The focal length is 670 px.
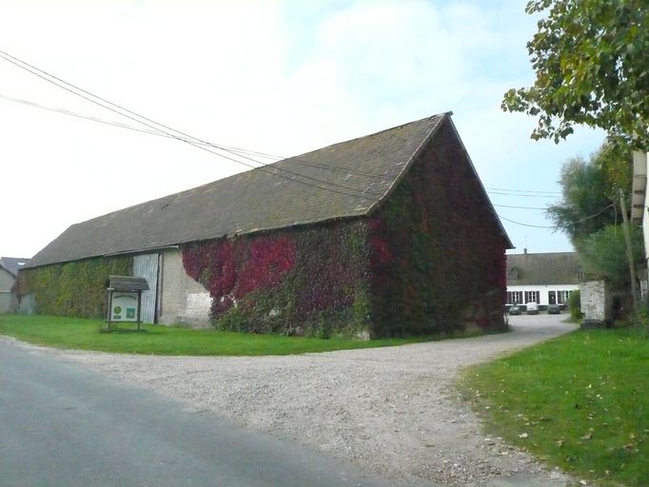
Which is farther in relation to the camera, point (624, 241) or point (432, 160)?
point (624, 241)

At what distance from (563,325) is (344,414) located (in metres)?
27.6

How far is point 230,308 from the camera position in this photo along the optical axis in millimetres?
26906

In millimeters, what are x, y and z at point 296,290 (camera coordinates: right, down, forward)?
(-1016, 1704, 24156)

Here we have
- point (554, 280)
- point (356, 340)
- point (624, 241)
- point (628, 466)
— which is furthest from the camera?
point (554, 280)

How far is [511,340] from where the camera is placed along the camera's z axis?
22641 millimetres

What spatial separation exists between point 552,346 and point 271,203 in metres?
14.3

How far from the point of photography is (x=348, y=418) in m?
9.03

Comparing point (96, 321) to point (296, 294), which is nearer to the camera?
point (296, 294)

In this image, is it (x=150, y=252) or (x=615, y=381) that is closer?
(x=615, y=381)

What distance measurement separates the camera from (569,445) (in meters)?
7.27

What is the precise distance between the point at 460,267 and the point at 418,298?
3.79 m

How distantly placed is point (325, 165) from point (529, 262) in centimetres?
5063

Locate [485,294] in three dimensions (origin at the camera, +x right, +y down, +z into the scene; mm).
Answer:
(6941, 2191, 28734)

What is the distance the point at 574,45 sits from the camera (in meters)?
9.55

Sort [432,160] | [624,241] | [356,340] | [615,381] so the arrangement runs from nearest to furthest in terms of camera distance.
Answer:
[615,381]
[356,340]
[432,160]
[624,241]

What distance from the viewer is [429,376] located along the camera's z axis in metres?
12.5

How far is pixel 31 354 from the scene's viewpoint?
17.9 meters

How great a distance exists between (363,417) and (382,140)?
19.9 m

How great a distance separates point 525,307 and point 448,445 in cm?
6162

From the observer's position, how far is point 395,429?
841 centimetres

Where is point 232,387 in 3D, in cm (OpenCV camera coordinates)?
(-159, 250, 1156)

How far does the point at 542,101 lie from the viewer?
10.0 meters
